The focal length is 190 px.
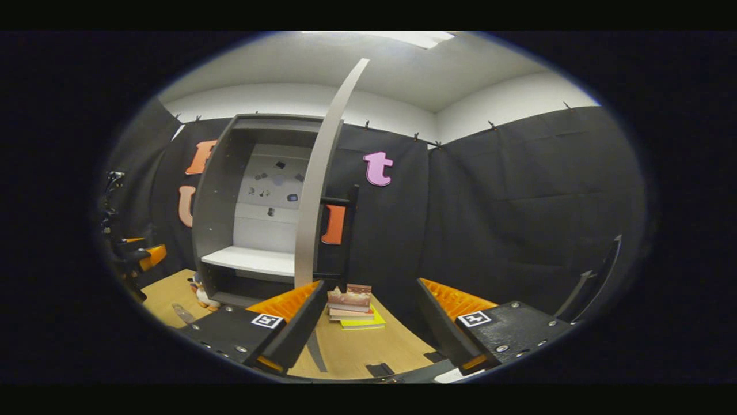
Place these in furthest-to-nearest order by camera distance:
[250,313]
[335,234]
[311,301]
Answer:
1. [335,234]
2. [311,301]
3. [250,313]

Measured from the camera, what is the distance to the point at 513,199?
652 millimetres

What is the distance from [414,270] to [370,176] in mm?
742

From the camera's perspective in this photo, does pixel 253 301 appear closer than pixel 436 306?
No

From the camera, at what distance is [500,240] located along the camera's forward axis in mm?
692

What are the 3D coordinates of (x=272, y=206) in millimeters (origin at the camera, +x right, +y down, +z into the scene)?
(-446, -28, 753)

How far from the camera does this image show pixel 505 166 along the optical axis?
2.310 ft

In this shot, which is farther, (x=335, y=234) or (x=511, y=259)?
(x=335, y=234)

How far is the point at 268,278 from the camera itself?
811 mm

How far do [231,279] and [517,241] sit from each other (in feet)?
4.539

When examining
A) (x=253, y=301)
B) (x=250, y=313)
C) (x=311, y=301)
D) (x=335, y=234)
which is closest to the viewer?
(x=250, y=313)

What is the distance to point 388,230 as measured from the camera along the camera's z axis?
108.5cm

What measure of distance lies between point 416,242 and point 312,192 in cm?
108.1

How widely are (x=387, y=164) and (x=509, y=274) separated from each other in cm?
100.5

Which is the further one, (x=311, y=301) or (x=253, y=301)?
(x=253, y=301)

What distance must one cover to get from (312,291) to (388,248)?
38.55 inches

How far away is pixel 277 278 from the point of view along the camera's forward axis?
0.830 m

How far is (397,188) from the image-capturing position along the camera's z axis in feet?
3.743

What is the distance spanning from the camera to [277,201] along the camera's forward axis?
76.4 centimetres

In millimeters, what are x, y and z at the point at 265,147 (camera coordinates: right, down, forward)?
(-522, -364, 755)

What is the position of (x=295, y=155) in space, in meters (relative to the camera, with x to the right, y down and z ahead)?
(-0.366, -0.313, 0.809)

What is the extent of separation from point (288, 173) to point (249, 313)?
0.839 meters

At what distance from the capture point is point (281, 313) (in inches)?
3.34
